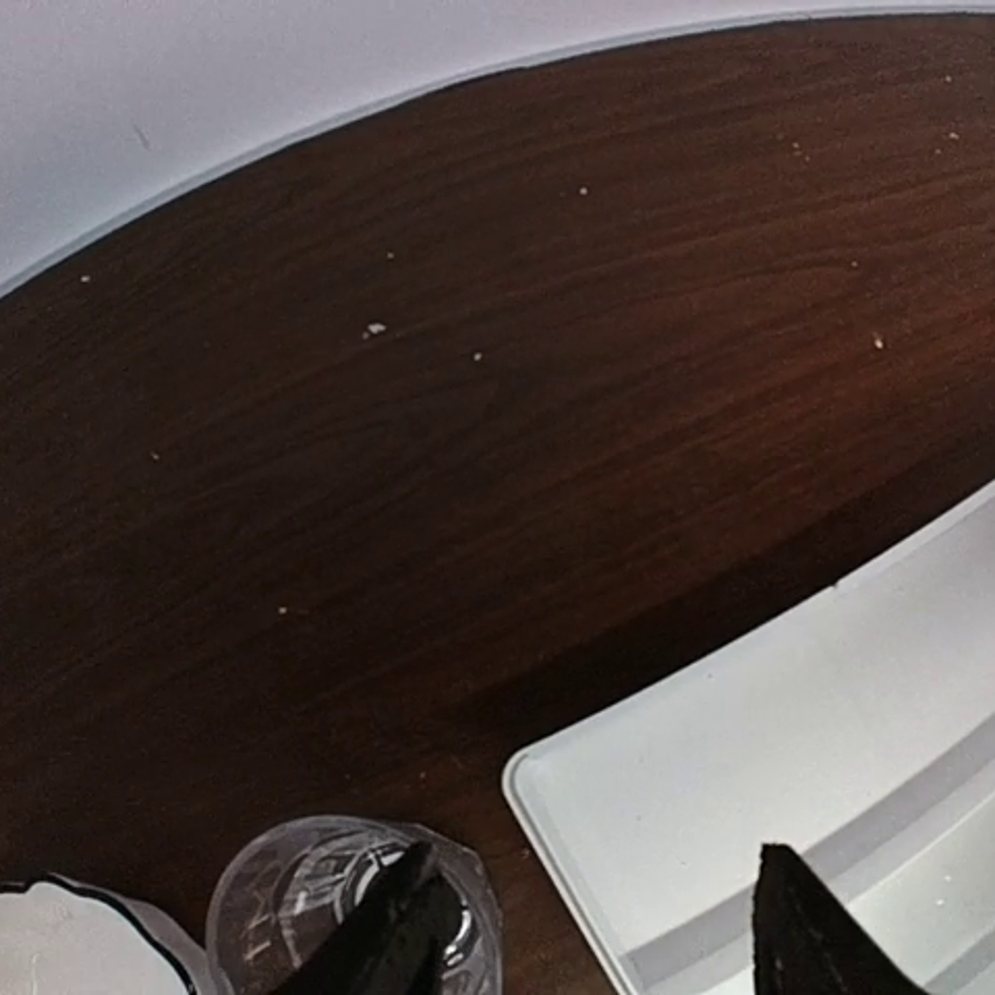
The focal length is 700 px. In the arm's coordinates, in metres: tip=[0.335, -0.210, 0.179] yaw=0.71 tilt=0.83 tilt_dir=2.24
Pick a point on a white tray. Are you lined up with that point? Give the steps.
White tray: pixel (971, 730)
Spot straight below the gripper: (581, 829)
Gap right in the image: about 0.166 m
Gap up in the image: about 0.031 m
Image right, in the arm's axes = (cos(yaw), sin(yaw)) = (cos(0.71), sin(0.71)) = (0.758, 0.652)
Image up, in the arm's axes = (-sin(yaw), cos(yaw)) = (-0.652, 0.758)
Move = gap right * image right + gap up * image up = 0.166 * (0.758, 0.652) + 0.031 * (-0.652, 0.758) = (0.106, 0.132) m
Goal = tip + move = (0.335, -0.210) + (0.106, 0.132) = (0.441, -0.078) m
Length of the move = sqrt(0.106^2 + 0.132^2) = 0.169 m
Lined up (within 0.02 m)? 0.169 >= 0.02, so no
